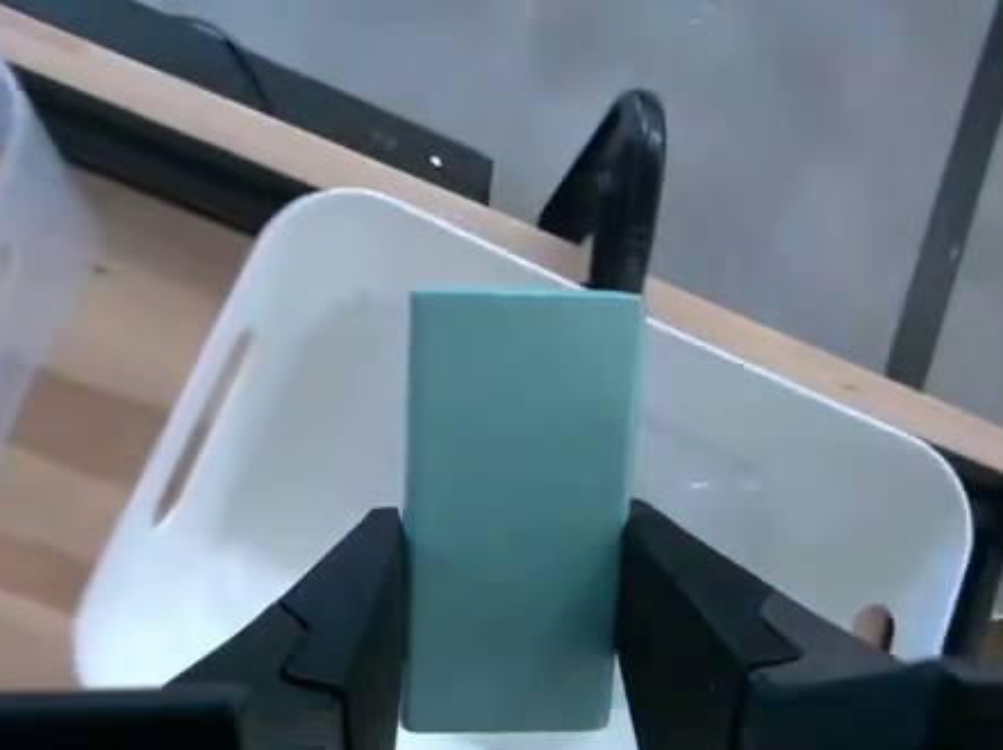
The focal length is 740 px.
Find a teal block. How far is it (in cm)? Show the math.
Pixel: (524, 355)
Edges: (517, 730), (526, 292)
Apparent span = √((526 − 517)² + (730 − 292)²) = 438 px
Actual span ≈ 5.7 cm
Distance from the camera = focal length × actual span / apparent span = 740 × 5.7 / 438 = 9.6 cm
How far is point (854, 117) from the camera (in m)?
1.237
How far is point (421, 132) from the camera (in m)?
0.660
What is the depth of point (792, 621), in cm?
6.9
